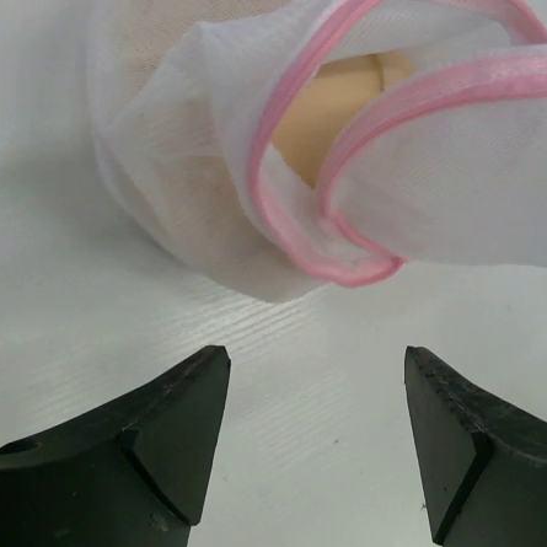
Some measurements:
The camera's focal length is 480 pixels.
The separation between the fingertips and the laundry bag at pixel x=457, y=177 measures 3 inches.
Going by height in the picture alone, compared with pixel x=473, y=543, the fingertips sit higher.
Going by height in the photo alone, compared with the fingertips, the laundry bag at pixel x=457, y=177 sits higher.
